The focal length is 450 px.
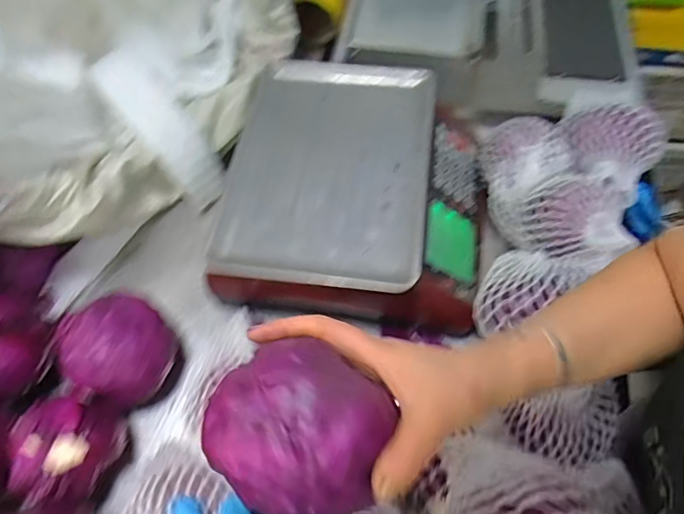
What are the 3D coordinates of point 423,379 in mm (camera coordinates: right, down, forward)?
(49, 73, 273)

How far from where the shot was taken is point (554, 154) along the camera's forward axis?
608 millimetres

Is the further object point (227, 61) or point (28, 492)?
point (227, 61)

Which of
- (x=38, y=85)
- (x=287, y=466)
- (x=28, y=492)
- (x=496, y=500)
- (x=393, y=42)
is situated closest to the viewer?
(x=287, y=466)

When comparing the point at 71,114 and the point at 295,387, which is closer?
the point at 295,387

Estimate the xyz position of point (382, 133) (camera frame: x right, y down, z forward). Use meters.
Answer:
(0.053, -0.163, 0.597)

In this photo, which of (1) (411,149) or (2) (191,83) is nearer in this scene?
(1) (411,149)

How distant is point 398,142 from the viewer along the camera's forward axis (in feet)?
1.91

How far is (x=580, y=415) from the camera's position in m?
0.43

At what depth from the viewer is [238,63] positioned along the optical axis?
26.89 inches

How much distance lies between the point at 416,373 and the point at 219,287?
0.35 meters

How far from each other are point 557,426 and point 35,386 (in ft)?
1.90

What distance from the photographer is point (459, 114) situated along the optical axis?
0.79 metres

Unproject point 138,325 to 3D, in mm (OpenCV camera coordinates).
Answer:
(-226, 76, 505)

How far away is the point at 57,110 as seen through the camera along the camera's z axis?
58.2 centimetres

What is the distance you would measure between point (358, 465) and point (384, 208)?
0.36m

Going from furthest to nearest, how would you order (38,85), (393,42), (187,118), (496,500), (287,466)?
1. (393,42)
2. (187,118)
3. (38,85)
4. (496,500)
5. (287,466)

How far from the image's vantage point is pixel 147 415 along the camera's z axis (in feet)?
1.81

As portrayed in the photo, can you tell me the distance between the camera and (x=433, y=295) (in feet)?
1.80

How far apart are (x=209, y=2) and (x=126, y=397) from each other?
521 millimetres

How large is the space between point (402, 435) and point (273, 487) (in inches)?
2.83

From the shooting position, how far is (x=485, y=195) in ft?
2.07

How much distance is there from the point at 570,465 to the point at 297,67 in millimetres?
577
